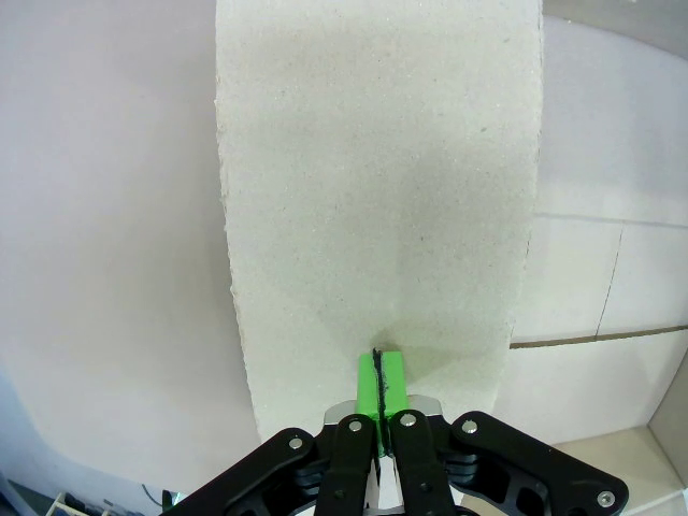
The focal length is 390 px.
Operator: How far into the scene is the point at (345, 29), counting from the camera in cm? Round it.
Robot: 10 cm
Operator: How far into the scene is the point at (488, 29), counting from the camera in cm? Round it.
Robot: 10 cm
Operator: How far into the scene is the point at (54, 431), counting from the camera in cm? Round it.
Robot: 36 cm
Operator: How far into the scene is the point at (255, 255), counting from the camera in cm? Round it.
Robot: 14 cm
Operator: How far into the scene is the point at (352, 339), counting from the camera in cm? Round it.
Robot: 15 cm
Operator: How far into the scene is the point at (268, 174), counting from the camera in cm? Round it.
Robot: 12 cm
